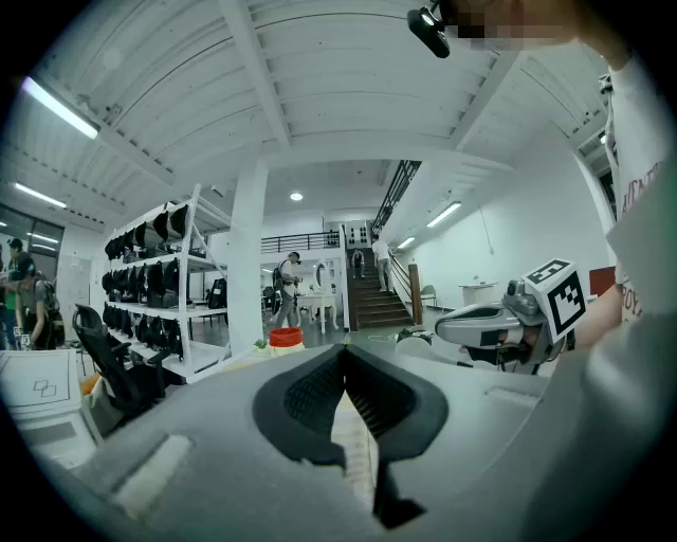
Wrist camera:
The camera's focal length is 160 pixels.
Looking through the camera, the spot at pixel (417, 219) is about 4028mm away.
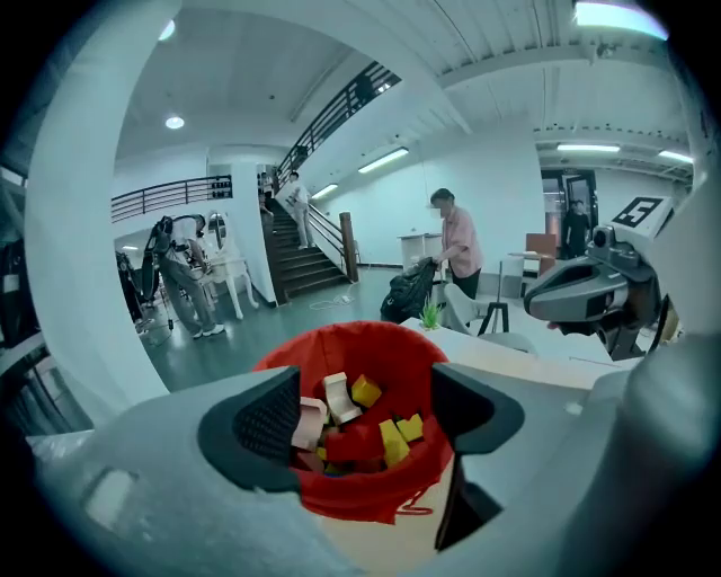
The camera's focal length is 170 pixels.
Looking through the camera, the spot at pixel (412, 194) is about 3132mm away.
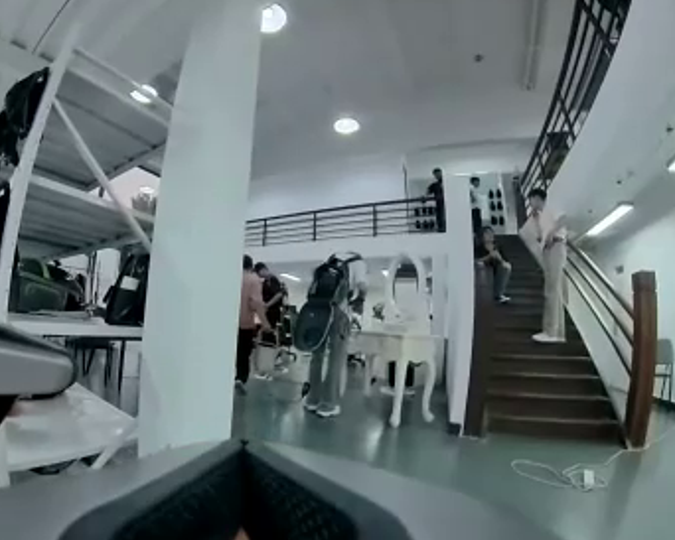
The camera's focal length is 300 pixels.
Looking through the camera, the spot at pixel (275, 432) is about 2069mm away.
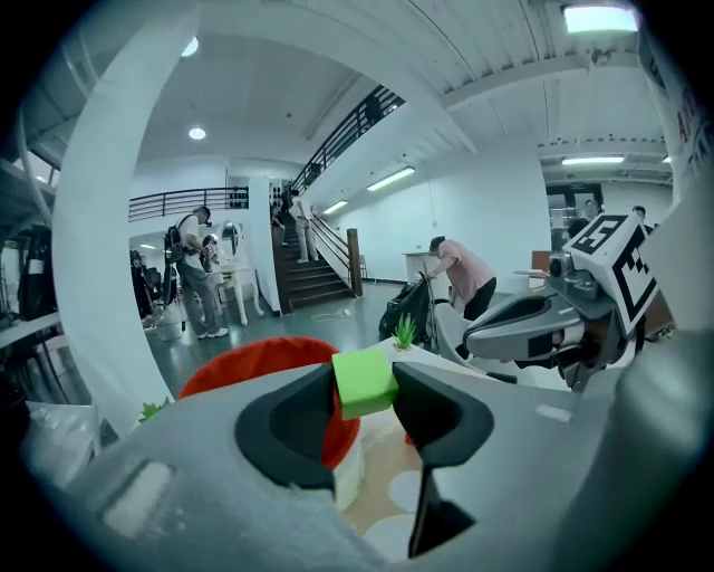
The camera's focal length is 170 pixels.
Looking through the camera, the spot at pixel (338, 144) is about 3207mm away.
